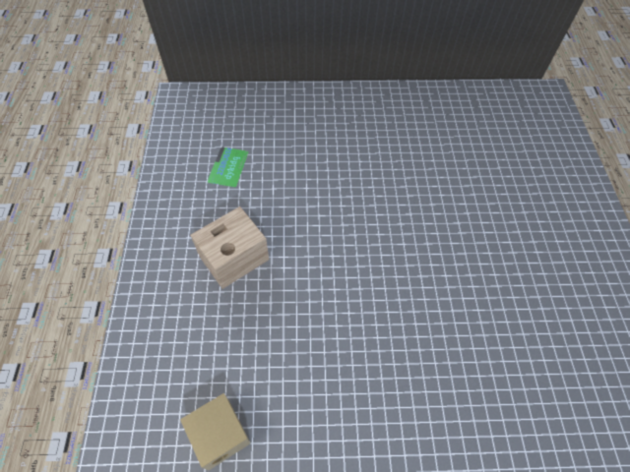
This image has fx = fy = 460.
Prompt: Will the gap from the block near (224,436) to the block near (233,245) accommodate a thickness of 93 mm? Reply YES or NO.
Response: YES

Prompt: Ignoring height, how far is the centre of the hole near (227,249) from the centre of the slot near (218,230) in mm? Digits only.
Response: 36

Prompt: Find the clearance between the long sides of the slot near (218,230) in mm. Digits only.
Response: 13

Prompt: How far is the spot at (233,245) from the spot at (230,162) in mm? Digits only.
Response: 225

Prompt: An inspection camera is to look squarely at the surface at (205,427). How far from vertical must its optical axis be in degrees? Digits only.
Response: 0

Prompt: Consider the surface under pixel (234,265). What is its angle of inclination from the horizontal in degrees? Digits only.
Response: 90

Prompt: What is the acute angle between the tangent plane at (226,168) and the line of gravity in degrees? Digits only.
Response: 90

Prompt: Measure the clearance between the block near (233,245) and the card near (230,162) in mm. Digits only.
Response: 92

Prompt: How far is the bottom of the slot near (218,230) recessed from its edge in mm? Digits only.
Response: 16

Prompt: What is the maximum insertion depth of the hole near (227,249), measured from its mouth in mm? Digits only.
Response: 18

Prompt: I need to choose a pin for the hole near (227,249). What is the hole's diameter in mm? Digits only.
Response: 22

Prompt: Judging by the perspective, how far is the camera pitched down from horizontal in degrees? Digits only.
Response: 59

